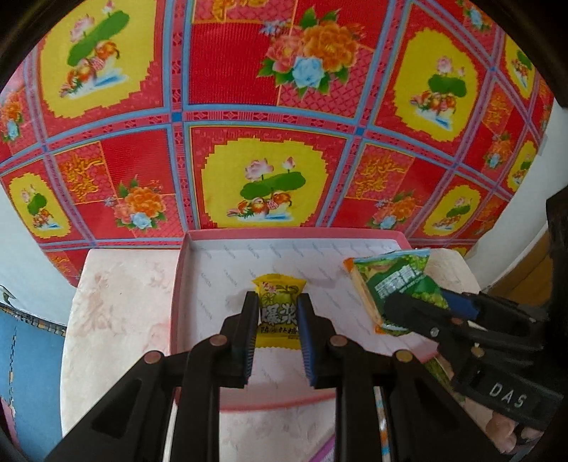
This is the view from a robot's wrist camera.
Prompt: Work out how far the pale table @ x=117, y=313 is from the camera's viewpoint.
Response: 6.8 inches.

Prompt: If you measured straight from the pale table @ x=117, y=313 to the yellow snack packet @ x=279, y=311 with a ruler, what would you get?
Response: 7.0 inches.

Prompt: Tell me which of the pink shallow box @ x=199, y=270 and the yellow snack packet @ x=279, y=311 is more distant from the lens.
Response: The pink shallow box.

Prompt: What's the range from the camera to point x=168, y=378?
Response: 2.4 inches.

